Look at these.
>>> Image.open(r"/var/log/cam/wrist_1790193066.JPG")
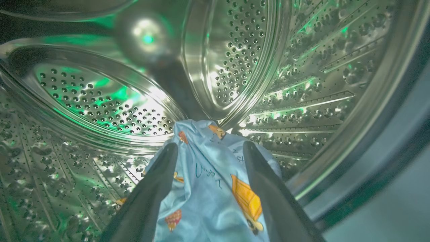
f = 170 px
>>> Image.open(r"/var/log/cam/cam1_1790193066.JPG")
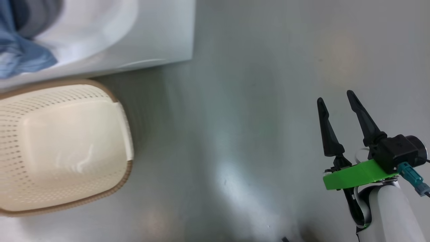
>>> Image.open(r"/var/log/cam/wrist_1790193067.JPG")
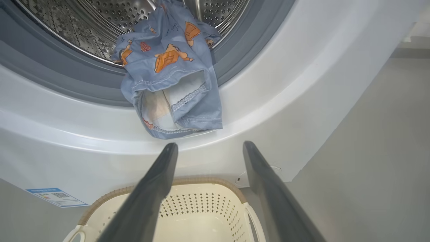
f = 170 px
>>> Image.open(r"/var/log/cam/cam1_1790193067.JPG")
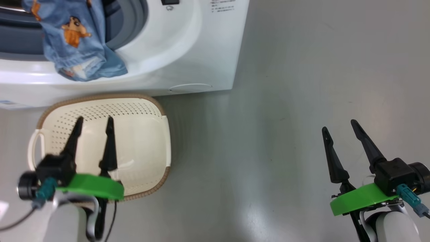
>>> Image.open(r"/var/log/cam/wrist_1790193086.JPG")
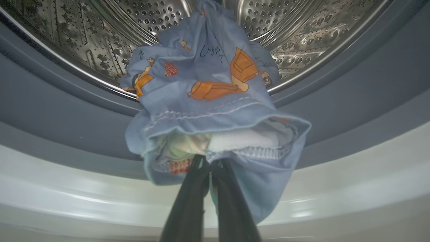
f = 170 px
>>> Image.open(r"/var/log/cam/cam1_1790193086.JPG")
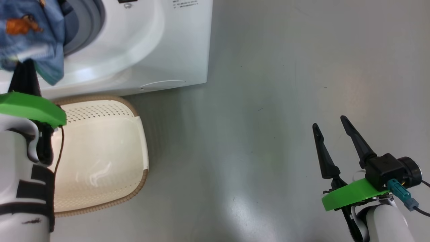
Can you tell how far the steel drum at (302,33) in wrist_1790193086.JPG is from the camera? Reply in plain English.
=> The camera is 34.4 cm from the steel drum at (302,33) in wrist_1790193086.JPG.
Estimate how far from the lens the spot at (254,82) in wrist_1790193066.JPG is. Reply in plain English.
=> I'd estimate 35.8 cm.
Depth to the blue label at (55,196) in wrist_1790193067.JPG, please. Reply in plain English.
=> I'd estimate 31.5 cm.
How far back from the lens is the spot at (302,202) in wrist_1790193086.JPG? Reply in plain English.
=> 14.9 cm, roughly.
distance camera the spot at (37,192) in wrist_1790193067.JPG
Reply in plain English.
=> Approximately 29.4 cm.
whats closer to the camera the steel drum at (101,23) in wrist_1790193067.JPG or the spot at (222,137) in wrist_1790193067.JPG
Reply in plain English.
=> the spot at (222,137) in wrist_1790193067.JPG
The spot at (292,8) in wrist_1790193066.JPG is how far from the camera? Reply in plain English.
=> Maybe 27.4 cm.
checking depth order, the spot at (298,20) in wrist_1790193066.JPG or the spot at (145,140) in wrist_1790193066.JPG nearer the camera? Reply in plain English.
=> Closer: the spot at (298,20) in wrist_1790193066.JPG
